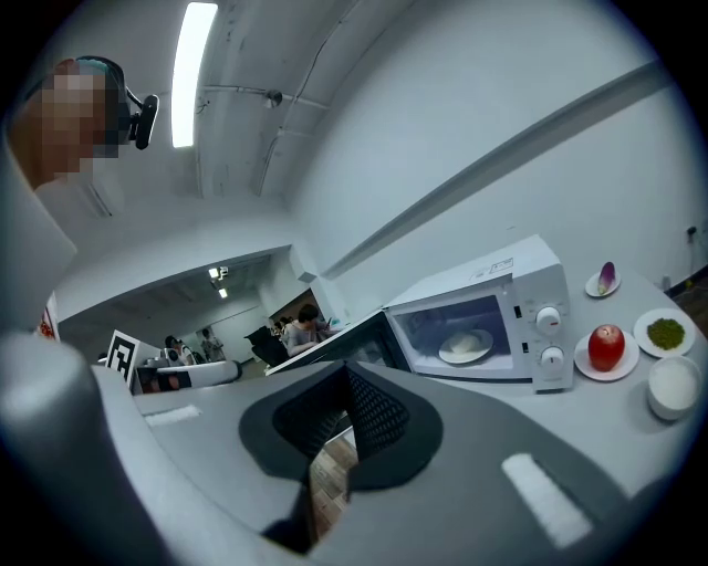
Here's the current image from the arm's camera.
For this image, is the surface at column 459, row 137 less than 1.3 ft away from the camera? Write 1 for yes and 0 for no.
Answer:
0
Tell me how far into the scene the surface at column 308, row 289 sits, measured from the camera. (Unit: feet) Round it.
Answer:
Estimated at 10 ft.
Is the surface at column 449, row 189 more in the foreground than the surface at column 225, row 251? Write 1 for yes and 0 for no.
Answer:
1
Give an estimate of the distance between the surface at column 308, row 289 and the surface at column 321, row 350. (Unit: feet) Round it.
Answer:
Straight line: 9 ft.
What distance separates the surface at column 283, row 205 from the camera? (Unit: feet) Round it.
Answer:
Roughly 9 ft from the viewpoint.
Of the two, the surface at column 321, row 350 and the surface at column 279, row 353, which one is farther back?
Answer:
That would be the surface at column 279, row 353.
